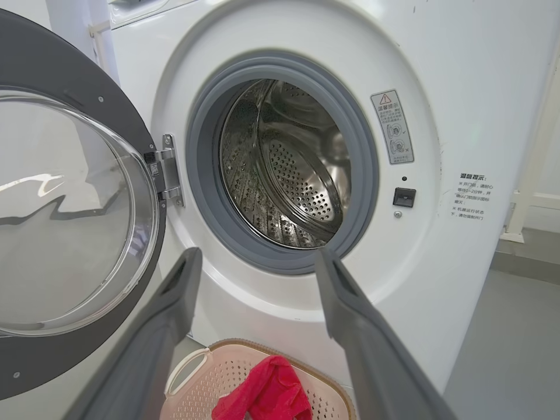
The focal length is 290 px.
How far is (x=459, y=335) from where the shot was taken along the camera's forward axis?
35.7 centimetres

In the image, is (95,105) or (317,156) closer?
(95,105)

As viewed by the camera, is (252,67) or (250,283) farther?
(250,283)

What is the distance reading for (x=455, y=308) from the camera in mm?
348

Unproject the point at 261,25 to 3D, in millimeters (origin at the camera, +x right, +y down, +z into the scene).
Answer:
(-23, -231, 352)

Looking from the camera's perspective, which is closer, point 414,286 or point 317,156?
point 414,286

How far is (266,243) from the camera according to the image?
0.55 m

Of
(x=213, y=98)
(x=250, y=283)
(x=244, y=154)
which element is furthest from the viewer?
(x=244, y=154)

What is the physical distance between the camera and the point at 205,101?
1.432 feet

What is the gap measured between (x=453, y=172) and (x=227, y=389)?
1.772 ft

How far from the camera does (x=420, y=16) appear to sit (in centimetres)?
27.0

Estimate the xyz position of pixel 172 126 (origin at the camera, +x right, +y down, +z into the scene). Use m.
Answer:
(-0.195, -0.152, 0.496)

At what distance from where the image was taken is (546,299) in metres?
0.85

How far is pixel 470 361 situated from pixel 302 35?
0.74 metres

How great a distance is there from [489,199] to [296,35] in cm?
27.4

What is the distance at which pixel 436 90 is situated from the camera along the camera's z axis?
28.6cm

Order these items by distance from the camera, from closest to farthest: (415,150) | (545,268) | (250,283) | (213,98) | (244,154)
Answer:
(415,150)
(213,98)
(250,283)
(244,154)
(545,268)

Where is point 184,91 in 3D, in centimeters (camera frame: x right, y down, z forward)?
(-15.7, -19.5, 45.2)

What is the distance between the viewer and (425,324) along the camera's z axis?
14.68 inches

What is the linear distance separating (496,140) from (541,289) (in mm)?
888

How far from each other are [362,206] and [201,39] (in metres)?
0.33

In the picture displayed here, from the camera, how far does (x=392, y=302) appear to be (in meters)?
0.39

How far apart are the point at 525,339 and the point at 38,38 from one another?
1101 mm
